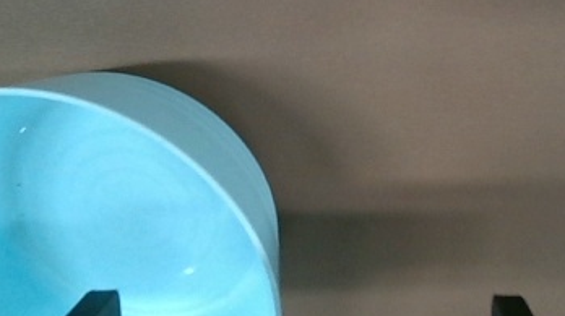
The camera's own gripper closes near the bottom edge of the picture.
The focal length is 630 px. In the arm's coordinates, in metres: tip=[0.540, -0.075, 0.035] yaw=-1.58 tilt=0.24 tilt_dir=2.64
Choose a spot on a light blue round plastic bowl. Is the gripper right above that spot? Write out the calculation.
Light blue round plastic bowl: pixel (0, 203)
Where the gripper would land: (331, 228)
Gap right in the picture ≈ -0.109 m
Gap up in the picture ≈ 0.007 m
Picture right, in the arm's axes = (cos(yaw), sin(yaw)) = (cos(-1.58), sin(-1.58)) = (-0.009, -1.000)
Picture up, in the arm's axes = (-sin(yaw), cos(yaw)) = (1.000, -0.009)
Move = gap right * picture right + gap up * picture up = -0.109 * (-0.009, -1.000) + 0.007 * (1.000, -0.009) = (0.008, 0.109) m
New position = tip + move = (0.540, -0.075) + (0.008, 0.109) = (0.548, 0.034) m
Length of the move = sqrt(0.008^2 + 0.109^2) = 0.109 m
Lined up (within 0.02 m)? 0.109 >= 0.02, so no
